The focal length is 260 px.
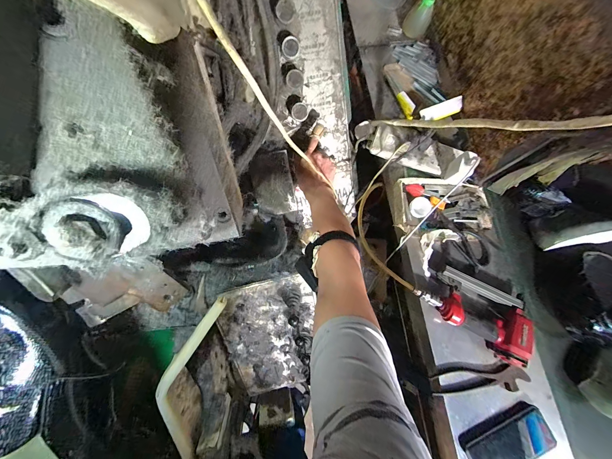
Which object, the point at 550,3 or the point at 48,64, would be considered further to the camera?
the point at 550,3

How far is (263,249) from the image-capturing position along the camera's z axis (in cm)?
69.6

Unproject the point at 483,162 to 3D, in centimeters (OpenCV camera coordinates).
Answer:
(42.2, -15.9, 62.6)

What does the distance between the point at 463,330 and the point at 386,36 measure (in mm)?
778

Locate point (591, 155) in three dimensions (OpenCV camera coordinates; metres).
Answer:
(0.557, -0.144, 0.512)

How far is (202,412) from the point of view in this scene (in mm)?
487

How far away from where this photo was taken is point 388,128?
25.30 inches

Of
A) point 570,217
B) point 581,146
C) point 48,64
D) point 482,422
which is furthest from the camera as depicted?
point 570,217

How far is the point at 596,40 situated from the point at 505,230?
0.396 meters

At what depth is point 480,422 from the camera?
538 mm

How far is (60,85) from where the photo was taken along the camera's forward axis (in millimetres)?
141

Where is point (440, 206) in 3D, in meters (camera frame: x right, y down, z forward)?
(0.323, -0.054, 0.631)

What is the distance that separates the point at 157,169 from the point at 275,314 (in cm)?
49.5

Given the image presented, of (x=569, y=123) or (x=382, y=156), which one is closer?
(x=569, y=123)

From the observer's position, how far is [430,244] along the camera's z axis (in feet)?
2.003

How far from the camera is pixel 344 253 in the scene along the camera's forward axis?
1.382ft

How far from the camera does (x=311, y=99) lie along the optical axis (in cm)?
63.5

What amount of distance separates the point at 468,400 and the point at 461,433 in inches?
2.49

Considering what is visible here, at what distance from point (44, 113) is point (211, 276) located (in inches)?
18.25

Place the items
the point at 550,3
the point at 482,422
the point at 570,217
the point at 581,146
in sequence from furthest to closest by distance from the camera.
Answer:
the point at 570,217, the point at 482,422, the point at 581,146, the point at 550,3

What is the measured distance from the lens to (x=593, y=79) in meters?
0.394

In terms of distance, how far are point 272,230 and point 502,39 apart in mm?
633

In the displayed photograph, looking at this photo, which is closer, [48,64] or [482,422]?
[48,64]
